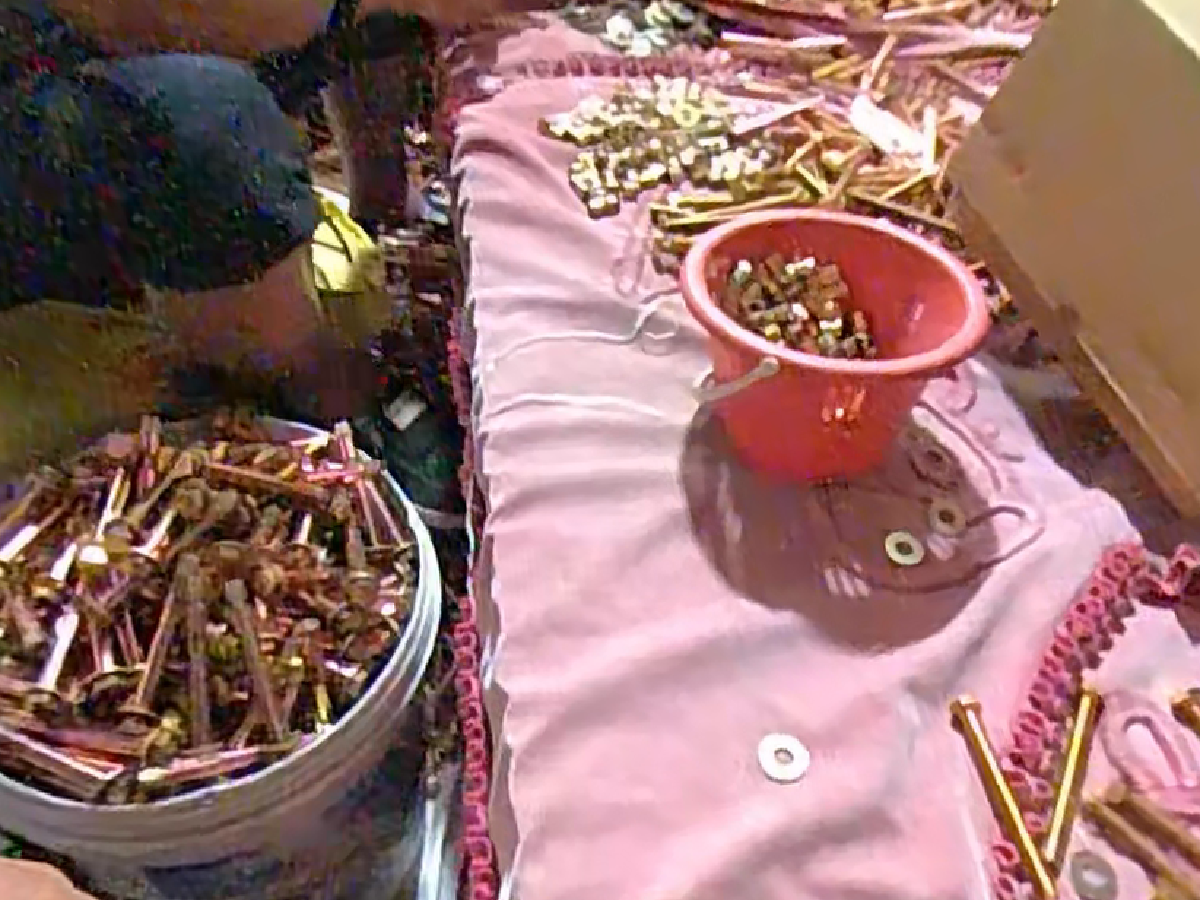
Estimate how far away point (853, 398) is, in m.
0.590
